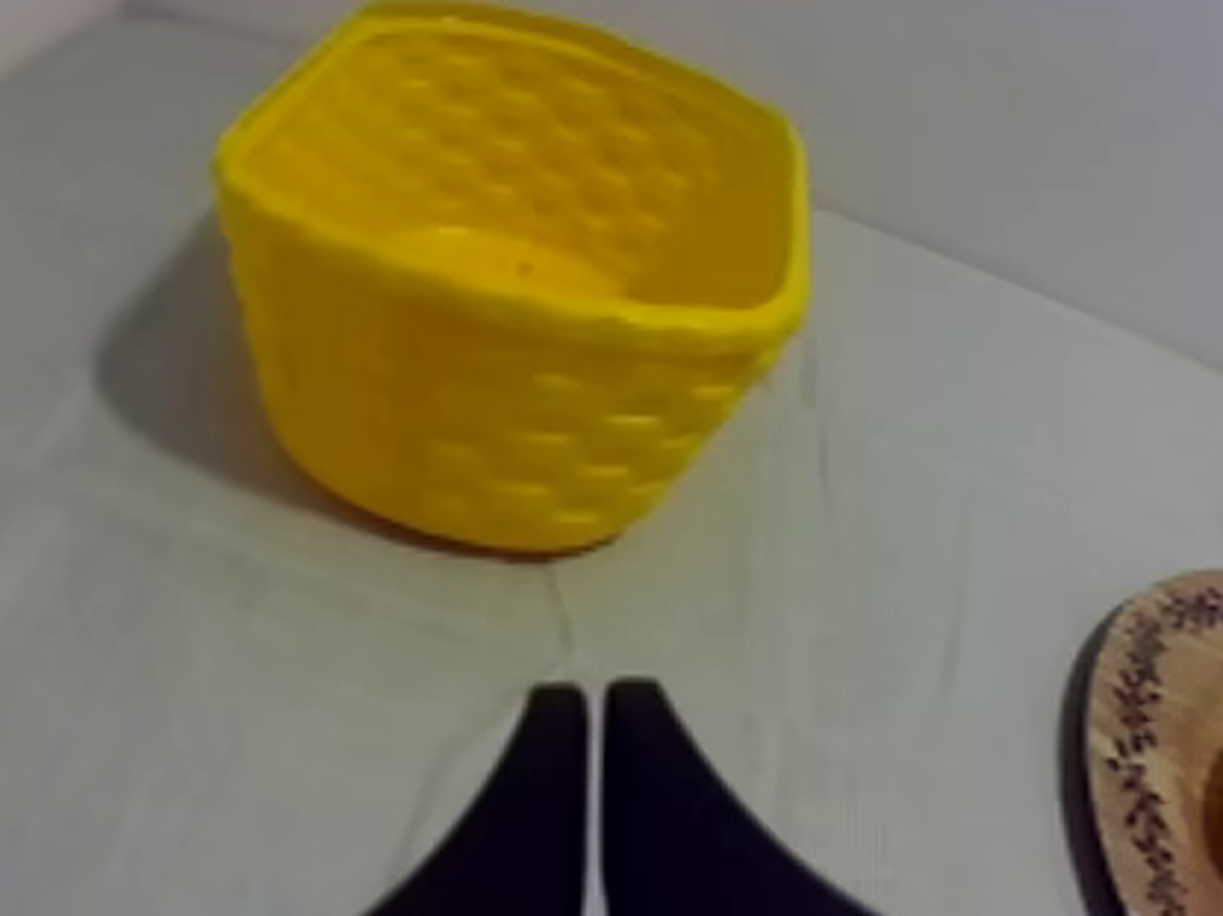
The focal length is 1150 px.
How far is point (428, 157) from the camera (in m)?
0.486
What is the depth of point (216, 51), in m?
0.627
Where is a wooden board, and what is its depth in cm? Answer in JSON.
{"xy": [1130, 808], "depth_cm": 36.2}
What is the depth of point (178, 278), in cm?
45.6
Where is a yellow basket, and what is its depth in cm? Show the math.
Location: (475, 399)
Opposite edges: (215, 160), (757, 384)
Apparent span = √((757 - 215)² + (384 - 160)²) = 586 px
True span ≈ 17.9 cm
Distance from the camera = focal length × true span / apparent span = 1150 × 17.9 / 586 = 35.1 cm
